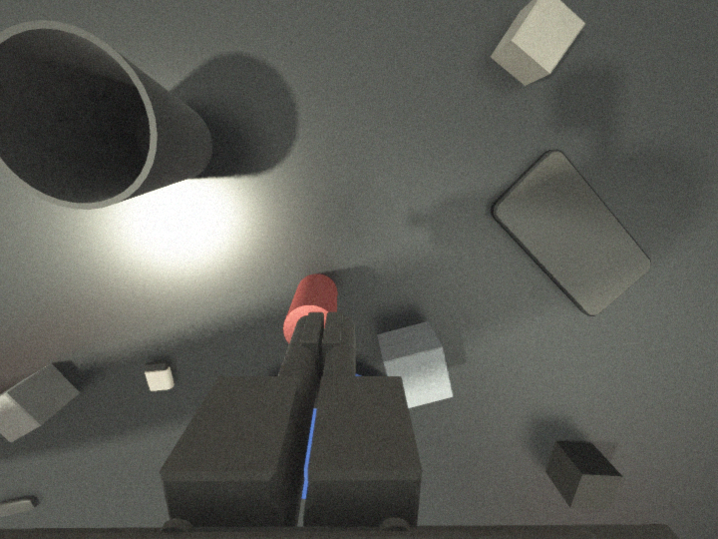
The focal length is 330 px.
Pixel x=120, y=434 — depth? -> Roughly 318 millimetres from the viewpoint.
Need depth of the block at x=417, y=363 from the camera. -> The block at x=417, y=363 sits about 260 millimetres away.
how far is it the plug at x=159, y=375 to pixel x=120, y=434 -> Somewhere around 85 millimetres.
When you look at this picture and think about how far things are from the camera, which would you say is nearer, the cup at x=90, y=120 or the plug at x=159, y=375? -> The cup is closer to the camera.
